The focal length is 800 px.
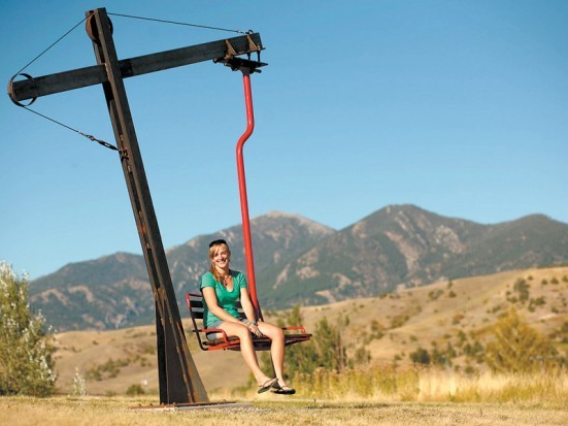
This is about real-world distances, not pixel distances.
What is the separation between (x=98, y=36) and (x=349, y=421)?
619 cm

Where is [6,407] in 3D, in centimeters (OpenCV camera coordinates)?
(-315, 221, 909)

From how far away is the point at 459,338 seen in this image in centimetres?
6039

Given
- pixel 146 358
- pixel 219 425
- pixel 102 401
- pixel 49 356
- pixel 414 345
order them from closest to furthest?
pixel 219 425
pixel 102 401
pixel 49 356
pixel 414 345
pixel 146 358

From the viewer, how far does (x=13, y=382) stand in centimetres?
2409

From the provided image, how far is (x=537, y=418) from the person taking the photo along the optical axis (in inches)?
453

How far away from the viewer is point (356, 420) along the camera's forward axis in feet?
32.8

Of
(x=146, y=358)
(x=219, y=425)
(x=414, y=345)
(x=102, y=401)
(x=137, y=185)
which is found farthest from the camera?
(x=146, y=358)

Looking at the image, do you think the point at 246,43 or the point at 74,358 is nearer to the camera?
the point at 246,43

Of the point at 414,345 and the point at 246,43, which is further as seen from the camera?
the point at 414,345

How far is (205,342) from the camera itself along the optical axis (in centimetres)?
1045

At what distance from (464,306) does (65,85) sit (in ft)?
221

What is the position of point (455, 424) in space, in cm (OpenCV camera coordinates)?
(219, 271, 1016)

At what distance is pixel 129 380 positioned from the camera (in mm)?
62611

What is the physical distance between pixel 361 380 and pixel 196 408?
409 inches

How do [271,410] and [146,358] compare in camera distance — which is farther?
[146,358]

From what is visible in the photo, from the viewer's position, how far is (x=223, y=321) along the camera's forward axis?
1069 centimetres

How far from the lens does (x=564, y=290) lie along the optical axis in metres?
67.1

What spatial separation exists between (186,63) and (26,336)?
15.7 meters

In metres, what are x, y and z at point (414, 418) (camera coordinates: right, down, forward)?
(1.76, 2.76, 10.68)

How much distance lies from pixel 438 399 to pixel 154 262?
29.8 feet

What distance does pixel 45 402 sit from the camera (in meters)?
11.8

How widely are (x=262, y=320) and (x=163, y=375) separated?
5.13 ft
